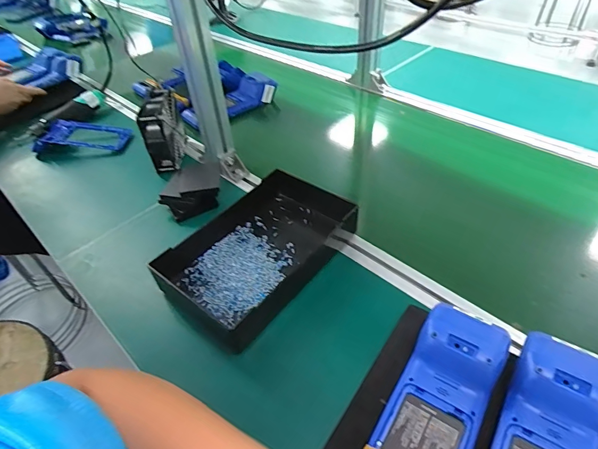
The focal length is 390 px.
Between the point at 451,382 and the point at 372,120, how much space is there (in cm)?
75.9

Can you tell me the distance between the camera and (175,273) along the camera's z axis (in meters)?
0.543

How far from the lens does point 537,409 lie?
1.209ft

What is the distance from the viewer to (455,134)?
108.8 cm

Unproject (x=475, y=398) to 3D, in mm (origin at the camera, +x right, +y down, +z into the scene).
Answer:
(171, 169, 379)

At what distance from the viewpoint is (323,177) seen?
113.4 cm

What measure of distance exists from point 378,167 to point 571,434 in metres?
0.845

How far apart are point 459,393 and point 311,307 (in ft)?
0.658

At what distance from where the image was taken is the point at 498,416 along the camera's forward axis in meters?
0.377

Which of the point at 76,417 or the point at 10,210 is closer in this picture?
the point at 76,417

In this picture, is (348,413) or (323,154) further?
(323,154)

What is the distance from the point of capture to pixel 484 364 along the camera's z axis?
0.376 meters

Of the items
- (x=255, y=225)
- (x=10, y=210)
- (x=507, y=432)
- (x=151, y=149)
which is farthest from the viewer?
(x=10, y=210)

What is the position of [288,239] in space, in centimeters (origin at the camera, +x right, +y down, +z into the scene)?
(-1.6, 2.2, 58.5)

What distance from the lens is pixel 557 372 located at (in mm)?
363

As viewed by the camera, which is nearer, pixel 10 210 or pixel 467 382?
pixel 467 382

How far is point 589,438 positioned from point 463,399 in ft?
0.353

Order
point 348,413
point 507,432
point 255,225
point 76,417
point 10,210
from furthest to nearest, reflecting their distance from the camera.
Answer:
point 10,210 > point 255,225 > point 348,413 > point 507,432 > point 76,417

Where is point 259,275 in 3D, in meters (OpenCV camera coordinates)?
(-0.053, 0.070, 0.534)

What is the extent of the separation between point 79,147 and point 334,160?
24.97 inches

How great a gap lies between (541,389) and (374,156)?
0.810m

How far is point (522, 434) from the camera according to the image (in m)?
0.355

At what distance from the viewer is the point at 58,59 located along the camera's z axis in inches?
40.86
